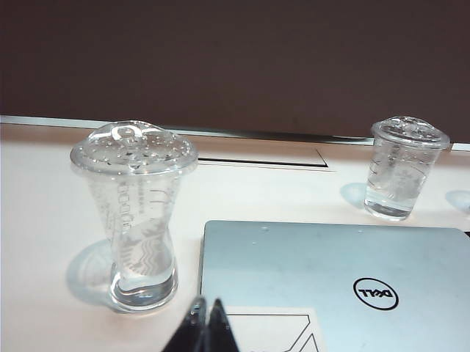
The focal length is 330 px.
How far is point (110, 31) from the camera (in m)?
0.63
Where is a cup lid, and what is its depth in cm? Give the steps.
Position in the image: (123, 147)
Edges: (73, 147), (194, 147)
Size in the image = 194 − 73 = 121 px
True size ≈ 9.0 cm
Depth = focal length × true size / size in the image = 330 × 9.0 / 121 = 24.5 cm
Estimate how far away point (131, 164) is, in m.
0.23
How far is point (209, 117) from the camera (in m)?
0.72
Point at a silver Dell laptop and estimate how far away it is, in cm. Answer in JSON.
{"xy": [385, 287], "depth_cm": 32.3}
